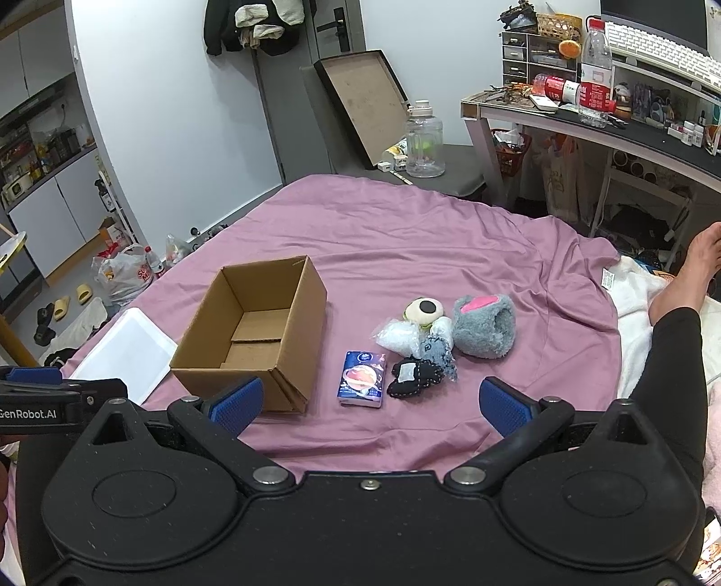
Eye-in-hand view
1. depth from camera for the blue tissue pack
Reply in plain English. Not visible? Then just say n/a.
Its depth is about 38.9 cm.
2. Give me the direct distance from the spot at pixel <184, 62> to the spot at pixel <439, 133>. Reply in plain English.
approx 128.3 cm
